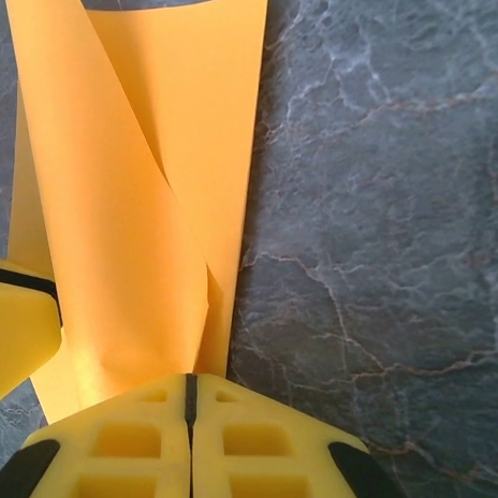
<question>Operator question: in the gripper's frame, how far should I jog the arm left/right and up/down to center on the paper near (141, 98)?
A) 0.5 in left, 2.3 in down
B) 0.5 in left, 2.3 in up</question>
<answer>B</answer>
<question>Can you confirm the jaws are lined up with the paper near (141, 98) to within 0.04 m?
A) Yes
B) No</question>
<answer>B</answer>
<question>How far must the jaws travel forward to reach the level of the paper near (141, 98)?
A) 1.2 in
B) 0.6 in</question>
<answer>A</answer>
